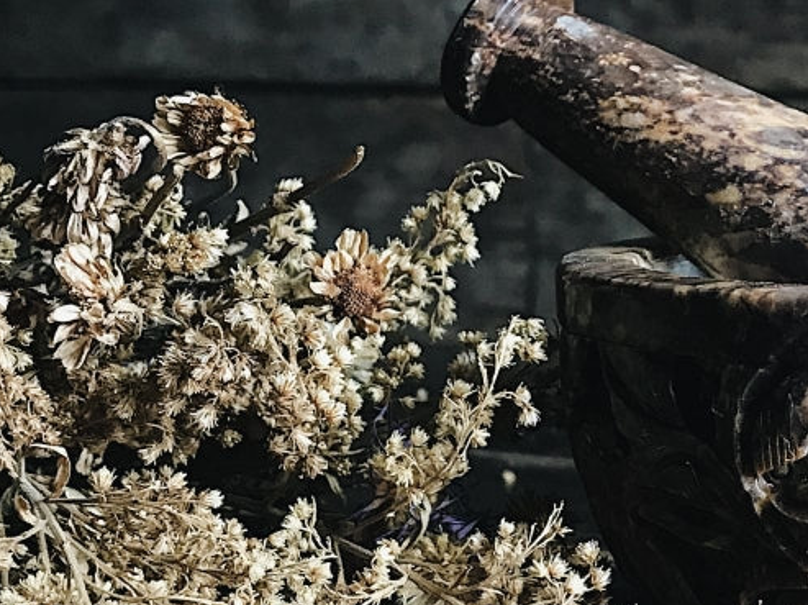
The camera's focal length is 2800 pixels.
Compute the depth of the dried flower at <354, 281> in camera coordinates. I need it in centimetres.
35.9 cm.

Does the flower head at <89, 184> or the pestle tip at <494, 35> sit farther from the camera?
The pestle tip.

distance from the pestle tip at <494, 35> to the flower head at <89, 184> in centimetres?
7.9 cm.

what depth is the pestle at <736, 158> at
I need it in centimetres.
37.8 cm.

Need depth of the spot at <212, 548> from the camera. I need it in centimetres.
34.5 cm.

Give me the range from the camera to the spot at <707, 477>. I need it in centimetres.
34.3 cm.

